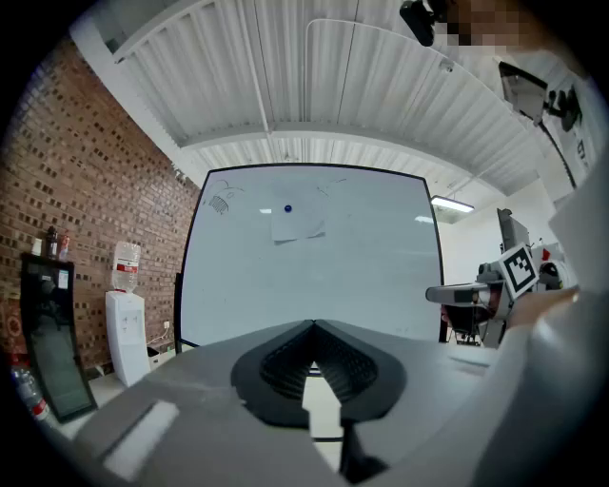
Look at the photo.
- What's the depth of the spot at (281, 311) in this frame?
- It's 48.2cm away.
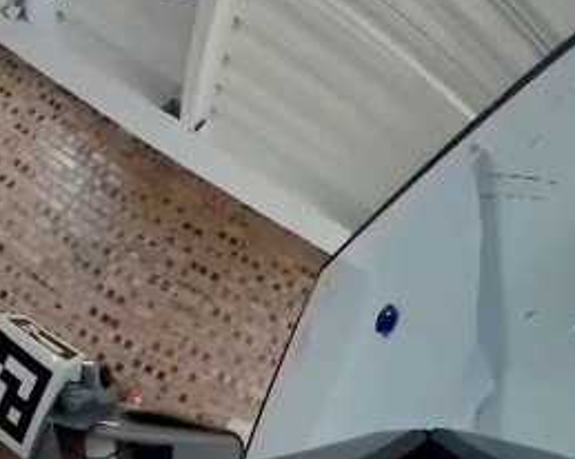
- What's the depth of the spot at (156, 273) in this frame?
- It's 189.4cm away.
